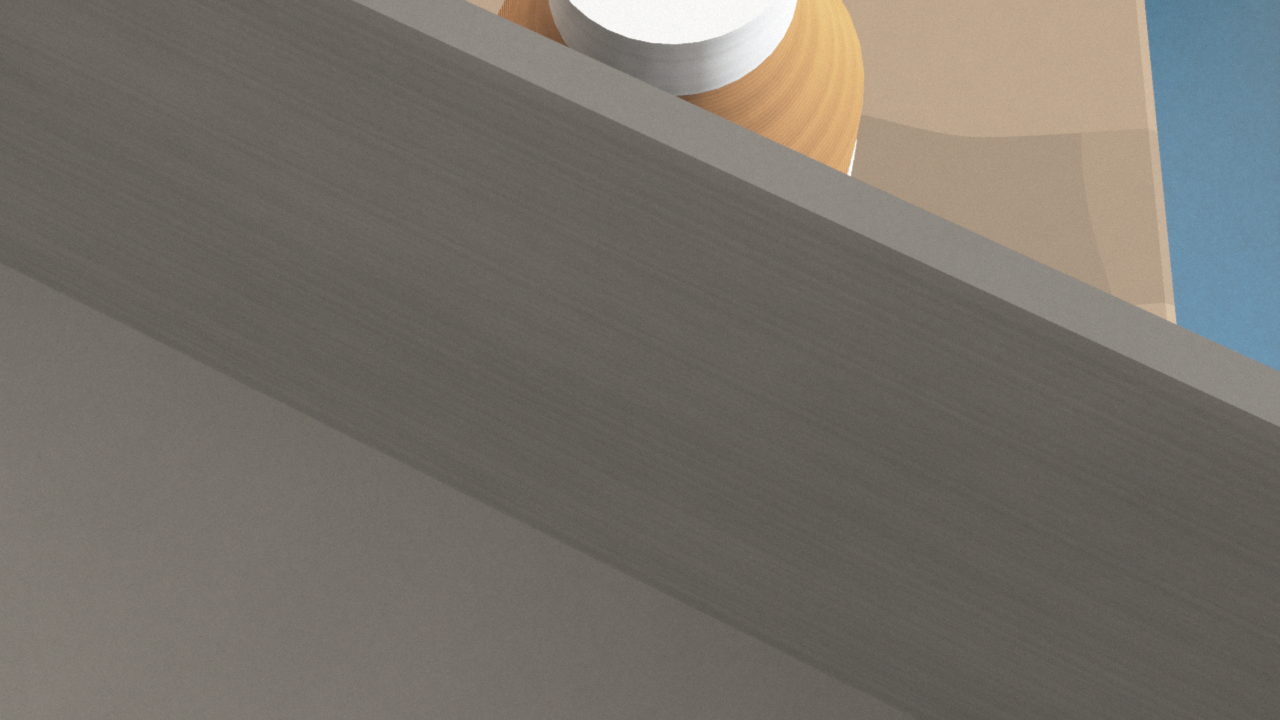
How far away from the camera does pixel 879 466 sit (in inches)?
9.50

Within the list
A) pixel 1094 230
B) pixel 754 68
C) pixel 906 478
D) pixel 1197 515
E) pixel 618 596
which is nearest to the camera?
pixel 1197 515

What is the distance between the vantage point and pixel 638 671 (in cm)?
34.5

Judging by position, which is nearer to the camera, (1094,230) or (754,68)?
(754,68)

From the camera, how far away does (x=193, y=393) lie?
0.361 m

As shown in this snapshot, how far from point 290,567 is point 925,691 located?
102 mm

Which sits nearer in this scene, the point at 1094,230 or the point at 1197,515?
the point at 1197,515

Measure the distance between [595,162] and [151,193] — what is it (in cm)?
10.2

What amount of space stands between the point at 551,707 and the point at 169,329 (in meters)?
0.085

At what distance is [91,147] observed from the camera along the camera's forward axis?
280mm

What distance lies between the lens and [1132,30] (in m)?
0.384

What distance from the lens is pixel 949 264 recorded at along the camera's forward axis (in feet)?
0.614

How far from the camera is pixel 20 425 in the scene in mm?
360

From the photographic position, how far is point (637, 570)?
344mm

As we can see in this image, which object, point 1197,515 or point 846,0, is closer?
point 1197,515

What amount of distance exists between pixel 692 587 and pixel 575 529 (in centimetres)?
2.0

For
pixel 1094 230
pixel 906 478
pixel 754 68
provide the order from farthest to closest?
1. pixel 1094 230
2. pixel 754 68
3. pixel 906 478

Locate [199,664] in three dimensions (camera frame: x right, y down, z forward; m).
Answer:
(-0.069, 0.048, 0.346)

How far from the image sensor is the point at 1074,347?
188 millimetres

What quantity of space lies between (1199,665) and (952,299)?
0.259 feet

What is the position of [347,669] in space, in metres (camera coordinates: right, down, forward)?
(-0.046, 0.048, 0.346)

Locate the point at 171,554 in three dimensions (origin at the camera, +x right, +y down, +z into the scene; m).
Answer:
(-0.075, 0.031, 0.352)

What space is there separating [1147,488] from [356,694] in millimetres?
169
